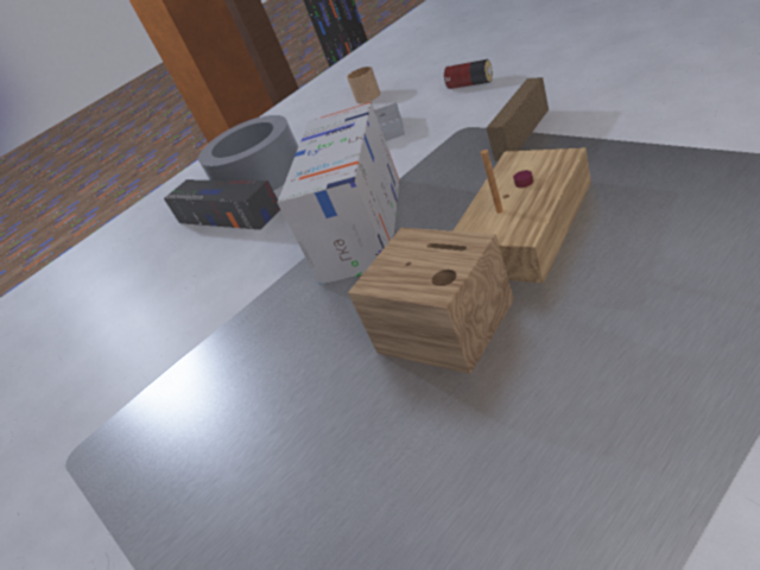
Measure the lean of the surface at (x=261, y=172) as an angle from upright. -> 0 degrees
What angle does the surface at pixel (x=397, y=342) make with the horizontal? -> 90 degrees
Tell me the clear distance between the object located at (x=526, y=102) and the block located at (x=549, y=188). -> 3.8 centimetres
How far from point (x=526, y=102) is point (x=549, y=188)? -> 15.3 centimetres
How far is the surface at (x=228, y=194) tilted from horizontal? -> 1 degree
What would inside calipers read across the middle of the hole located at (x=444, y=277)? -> 1.6 centimetres
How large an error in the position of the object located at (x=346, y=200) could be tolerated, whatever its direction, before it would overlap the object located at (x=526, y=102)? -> 9.2 centimetres
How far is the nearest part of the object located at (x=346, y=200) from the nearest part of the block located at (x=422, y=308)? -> 4.2 centimetres
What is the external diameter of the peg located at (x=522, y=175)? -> 1.4 centimetres
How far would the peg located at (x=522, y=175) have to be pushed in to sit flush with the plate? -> 0.7 centimetres
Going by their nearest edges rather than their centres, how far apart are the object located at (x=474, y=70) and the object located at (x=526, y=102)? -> 10.2 centimetres
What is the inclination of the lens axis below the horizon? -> 35 degrees
